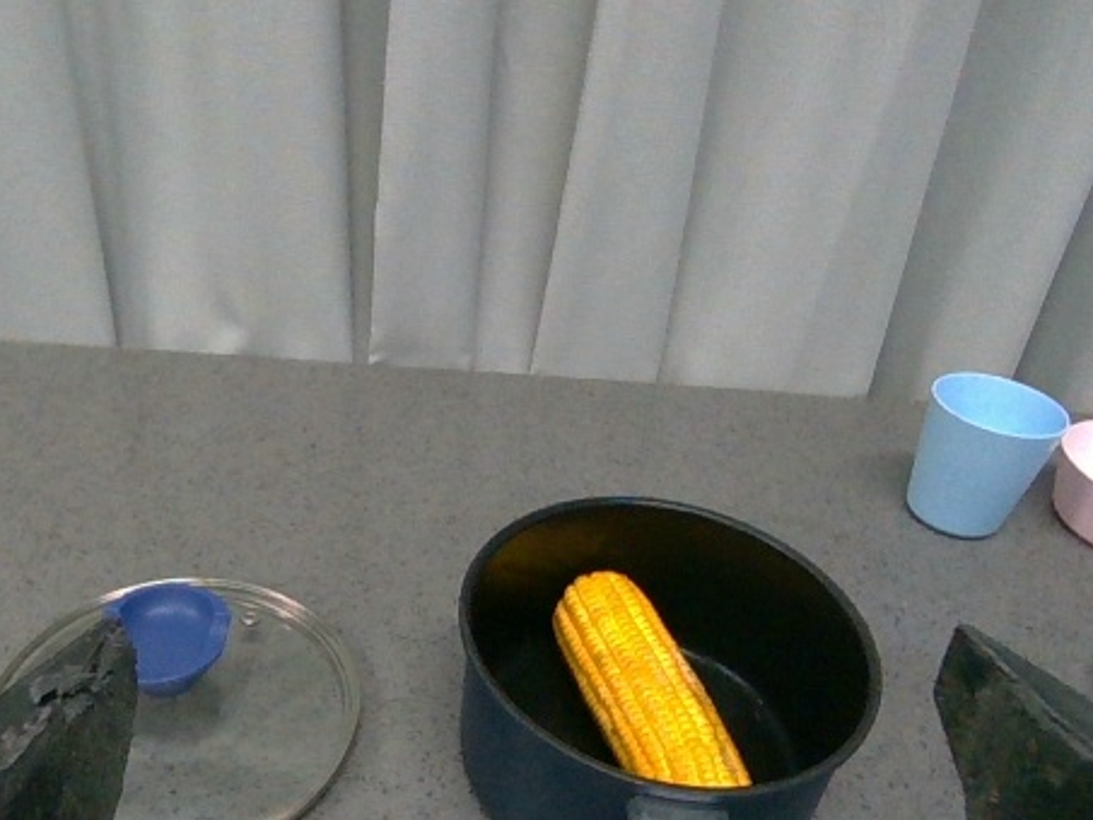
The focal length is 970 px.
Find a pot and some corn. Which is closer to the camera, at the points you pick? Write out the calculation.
Pot: pixel (775, 642), depth ≈ 44.3 cm
Corn: pixel (659, 717), depth ≈ 37.7 cm
Compare the depths: 37.7 < 44.3
Closer to the camera: corn
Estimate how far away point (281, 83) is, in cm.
62.1
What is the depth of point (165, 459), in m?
0.62
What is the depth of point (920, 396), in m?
0.76
